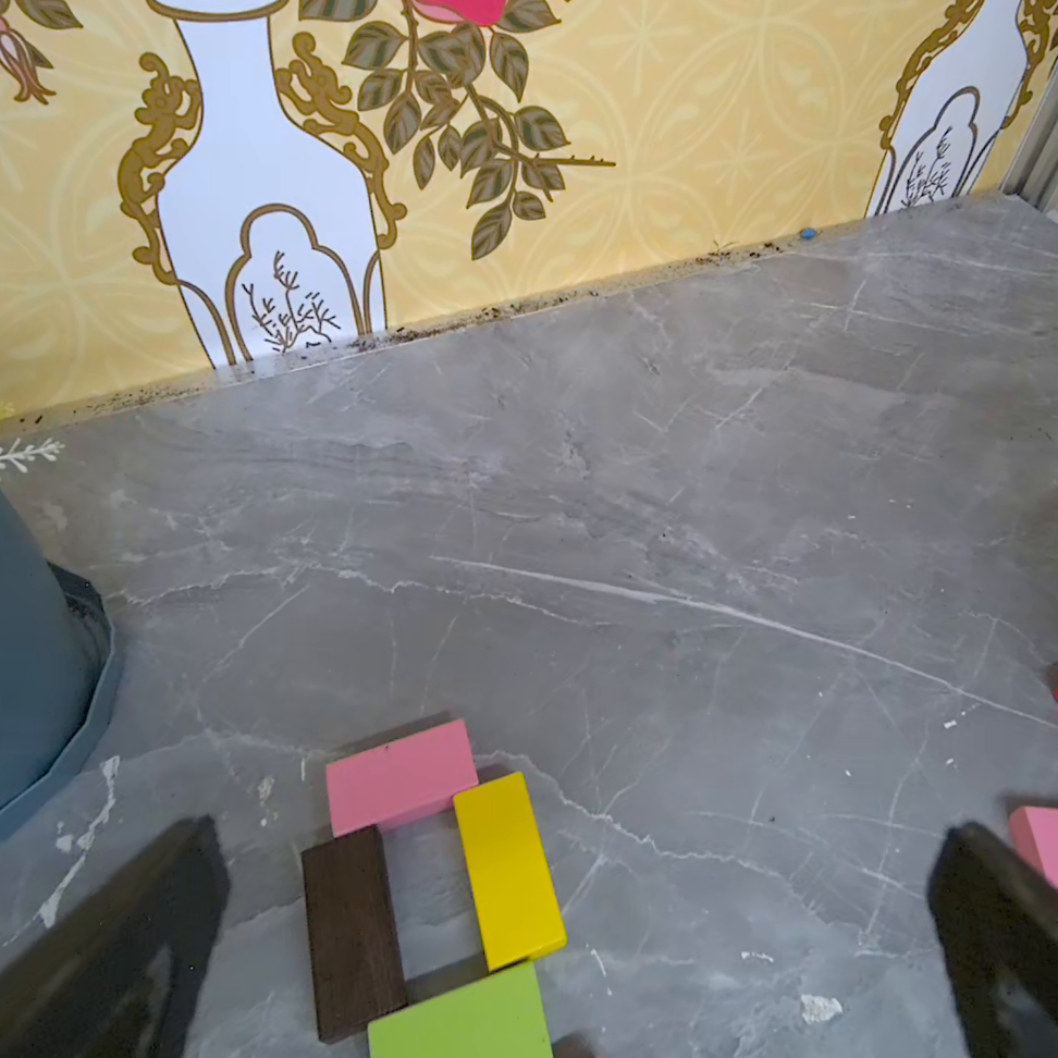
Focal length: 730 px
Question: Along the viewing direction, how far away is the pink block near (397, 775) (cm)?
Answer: roughly 30.4 cm

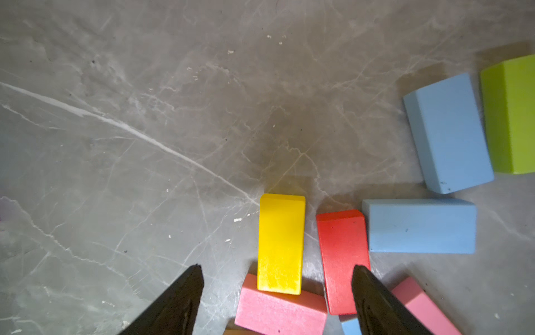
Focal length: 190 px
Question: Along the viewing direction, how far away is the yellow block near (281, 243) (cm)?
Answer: roughly 13.0 cm

